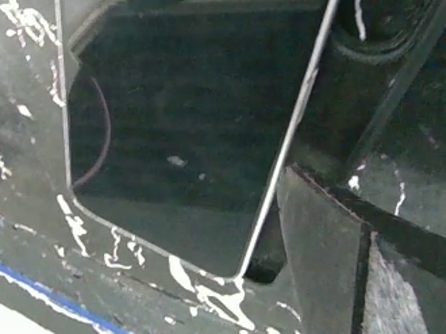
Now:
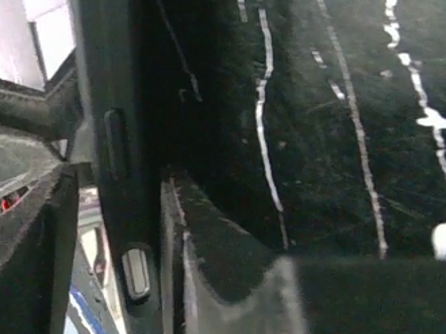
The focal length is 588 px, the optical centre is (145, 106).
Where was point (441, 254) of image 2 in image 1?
out of view
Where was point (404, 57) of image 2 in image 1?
out of view
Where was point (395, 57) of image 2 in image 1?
out of view
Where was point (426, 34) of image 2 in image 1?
out of view
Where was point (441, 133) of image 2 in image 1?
out of view
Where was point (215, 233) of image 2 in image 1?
on the gripper
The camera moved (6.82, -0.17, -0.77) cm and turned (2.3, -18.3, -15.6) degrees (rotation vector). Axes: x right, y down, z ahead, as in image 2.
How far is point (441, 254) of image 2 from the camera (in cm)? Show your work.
In image 1: out of view, so can't triangulate
Estimated depth: about 8.8 cm
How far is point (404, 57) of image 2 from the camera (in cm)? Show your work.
In image 1: out of view, so can't triangulate
Estimated depth: about 8.1 cm
